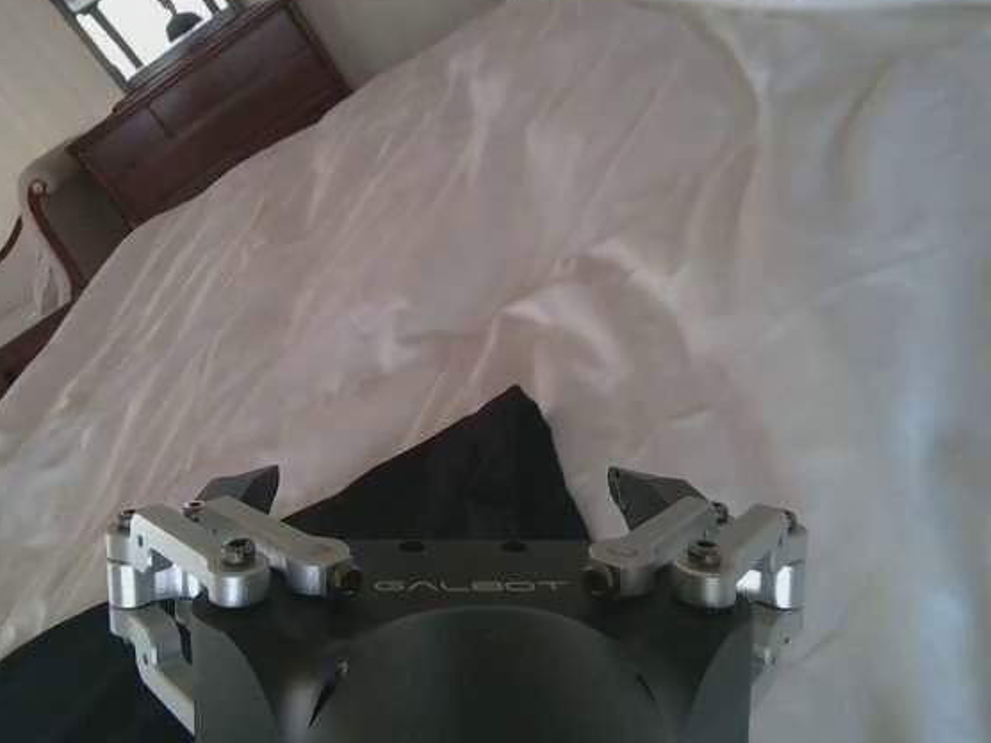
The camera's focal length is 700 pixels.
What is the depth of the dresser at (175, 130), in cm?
301.4
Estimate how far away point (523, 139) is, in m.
0.744
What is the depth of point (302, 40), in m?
2.866
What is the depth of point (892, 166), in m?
0.389
